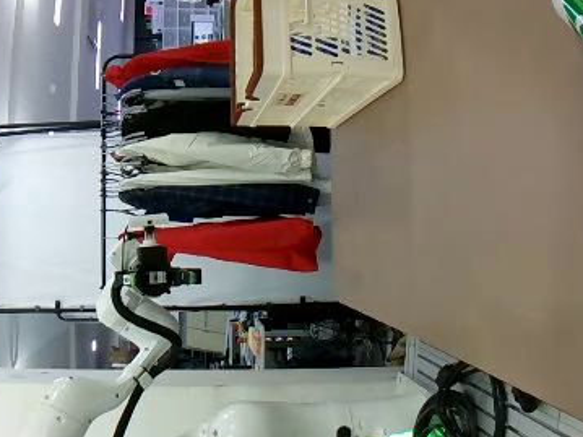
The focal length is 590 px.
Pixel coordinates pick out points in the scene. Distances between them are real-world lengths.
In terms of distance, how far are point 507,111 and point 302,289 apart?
225.9 centimetres

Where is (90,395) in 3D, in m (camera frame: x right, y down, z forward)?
(-0.356, 0.313, 0.957)

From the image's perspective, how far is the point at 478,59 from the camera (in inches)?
22.93

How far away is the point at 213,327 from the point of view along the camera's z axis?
416.1 centimetres

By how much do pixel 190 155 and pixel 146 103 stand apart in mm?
279

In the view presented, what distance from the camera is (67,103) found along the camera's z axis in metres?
5.991

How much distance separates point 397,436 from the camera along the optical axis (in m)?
0.945

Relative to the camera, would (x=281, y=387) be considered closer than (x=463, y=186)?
No

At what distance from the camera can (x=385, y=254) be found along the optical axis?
88.0cm

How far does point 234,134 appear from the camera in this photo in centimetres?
211.5

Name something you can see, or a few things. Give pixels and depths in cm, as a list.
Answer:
- Shopping basket [315, 26]: 77.2 cm

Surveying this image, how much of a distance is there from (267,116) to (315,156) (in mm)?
1164

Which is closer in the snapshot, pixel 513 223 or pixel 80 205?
pixel 513 223

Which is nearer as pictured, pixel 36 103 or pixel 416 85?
pixel 416 85

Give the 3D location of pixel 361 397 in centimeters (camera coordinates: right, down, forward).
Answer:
(26.8, 64.9, 206.7)

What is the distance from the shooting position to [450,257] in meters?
0.660

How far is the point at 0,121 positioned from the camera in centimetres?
390.4

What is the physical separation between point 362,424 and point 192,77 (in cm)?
154.1
